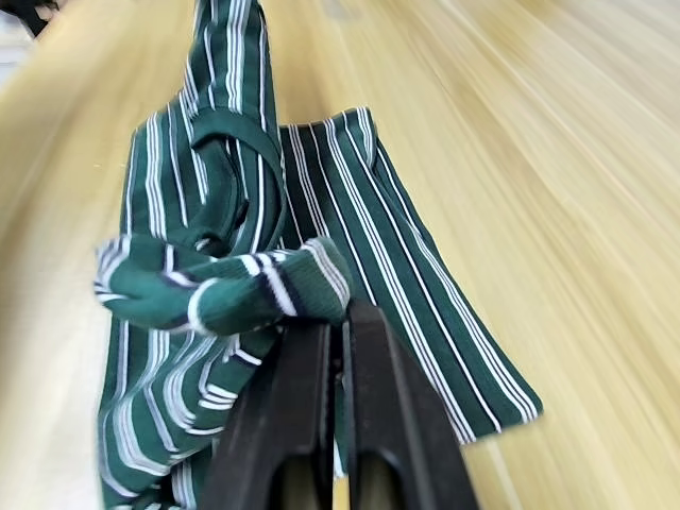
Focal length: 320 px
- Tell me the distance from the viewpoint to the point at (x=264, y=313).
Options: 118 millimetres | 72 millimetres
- 72 millimetres
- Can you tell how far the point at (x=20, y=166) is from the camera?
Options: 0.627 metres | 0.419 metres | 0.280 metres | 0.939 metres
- 0.280 metres
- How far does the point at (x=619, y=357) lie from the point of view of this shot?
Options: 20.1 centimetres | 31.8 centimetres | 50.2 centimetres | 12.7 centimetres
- 20.1 centimetres
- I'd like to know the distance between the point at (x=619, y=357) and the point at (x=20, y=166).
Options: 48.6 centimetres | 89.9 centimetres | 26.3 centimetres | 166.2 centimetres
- 48.6 centimetres
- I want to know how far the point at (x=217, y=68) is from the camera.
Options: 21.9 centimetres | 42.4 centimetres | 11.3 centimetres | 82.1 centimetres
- 21.9 centimetres
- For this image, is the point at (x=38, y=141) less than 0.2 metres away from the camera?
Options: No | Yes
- No
